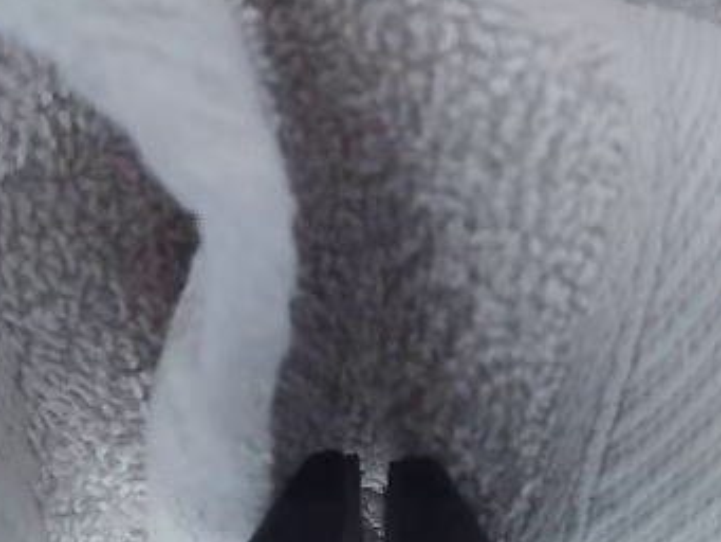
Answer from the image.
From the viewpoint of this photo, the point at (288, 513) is 80 mm away.
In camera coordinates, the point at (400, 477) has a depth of 88 mm.
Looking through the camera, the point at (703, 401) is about 105 mm away.
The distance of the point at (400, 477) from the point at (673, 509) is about 33 mm.
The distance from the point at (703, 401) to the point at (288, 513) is 45 mm.
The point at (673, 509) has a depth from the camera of 107 mm.
